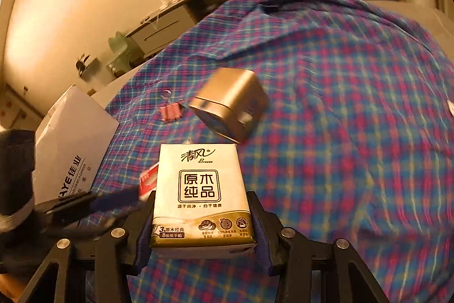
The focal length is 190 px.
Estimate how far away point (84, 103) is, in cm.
28.0
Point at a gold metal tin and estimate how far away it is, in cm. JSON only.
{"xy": [231, 103], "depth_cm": 14.5}
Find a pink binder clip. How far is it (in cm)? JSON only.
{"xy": [171, 111], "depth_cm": 25.3}
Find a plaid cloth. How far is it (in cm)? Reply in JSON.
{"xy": [344, 152], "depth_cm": 10.8}
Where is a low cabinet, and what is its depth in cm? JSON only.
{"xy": [165, 26], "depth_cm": 130.7}
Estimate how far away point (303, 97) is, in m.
0.158
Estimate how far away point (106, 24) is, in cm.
164.2
